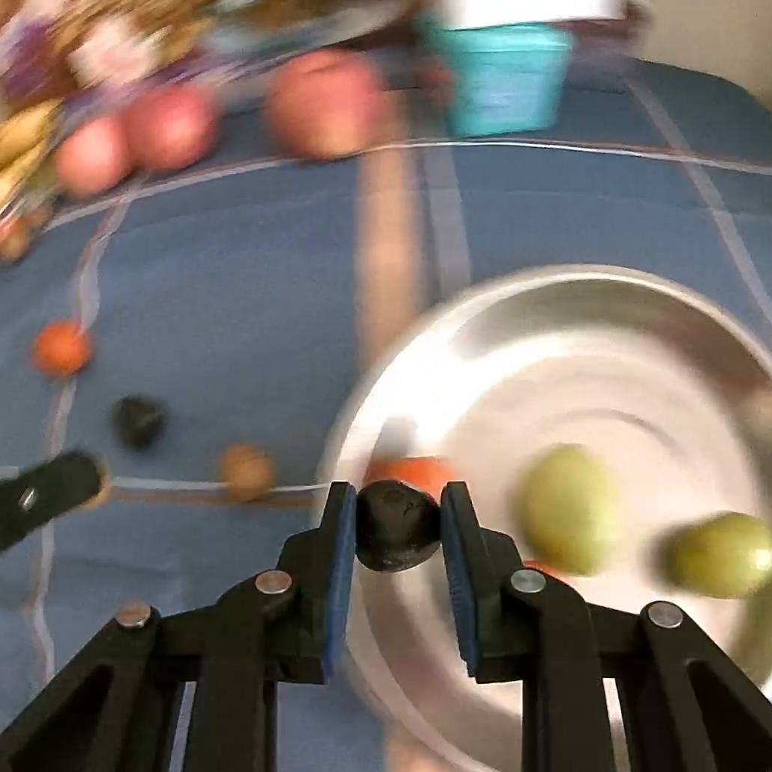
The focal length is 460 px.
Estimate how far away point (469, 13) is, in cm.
20.8
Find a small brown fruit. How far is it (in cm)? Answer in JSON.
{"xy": [246, 471], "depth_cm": 18.7}
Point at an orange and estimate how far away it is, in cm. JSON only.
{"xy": [60, 347], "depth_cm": 21.9}
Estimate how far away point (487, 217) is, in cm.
25.0
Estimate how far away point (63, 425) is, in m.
0.226
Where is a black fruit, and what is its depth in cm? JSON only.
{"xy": [396, 525], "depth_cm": 12.0}
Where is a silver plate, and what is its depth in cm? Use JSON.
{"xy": [619, 343], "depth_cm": 21.1}
